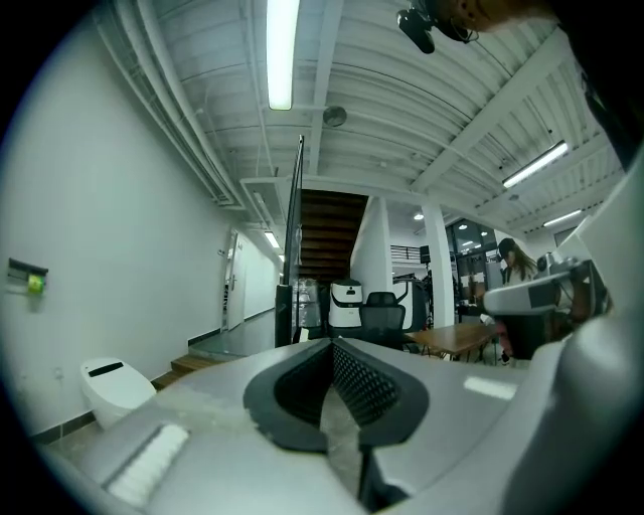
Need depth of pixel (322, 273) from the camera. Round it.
roughly 136 inches
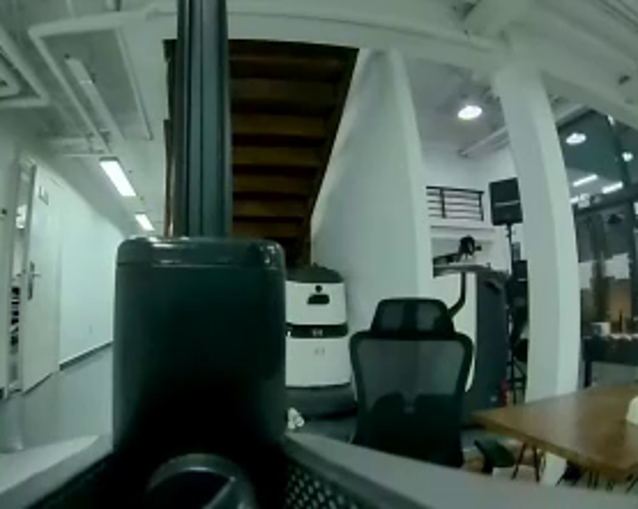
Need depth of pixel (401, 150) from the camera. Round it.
roughly 83 inches
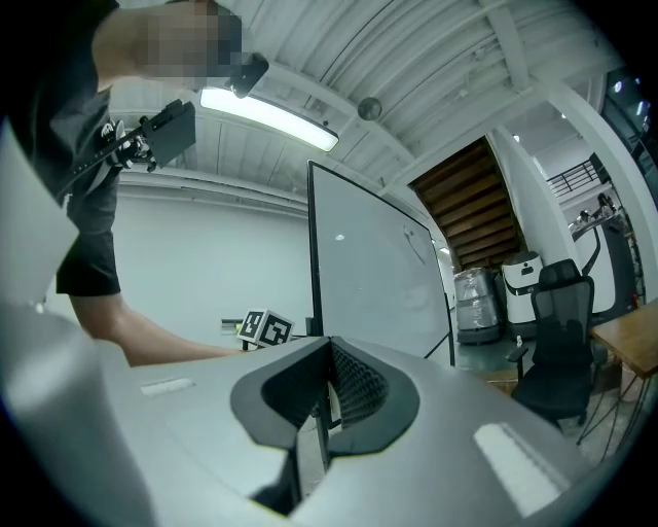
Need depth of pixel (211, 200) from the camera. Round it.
roughly 67 inches
